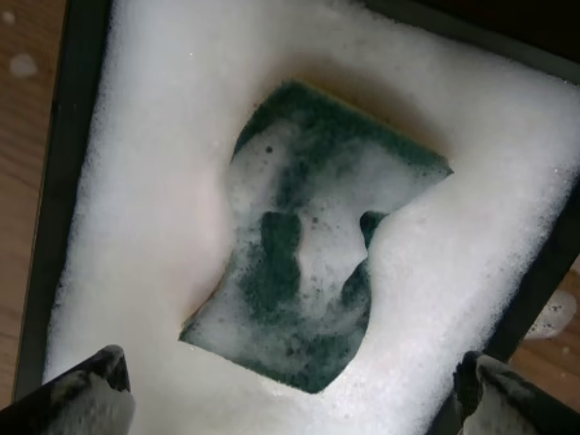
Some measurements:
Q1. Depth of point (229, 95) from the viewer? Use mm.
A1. 163

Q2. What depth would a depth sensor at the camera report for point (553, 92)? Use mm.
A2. 158

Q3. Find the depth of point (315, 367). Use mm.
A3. 185

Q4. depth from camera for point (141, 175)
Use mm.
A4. 175

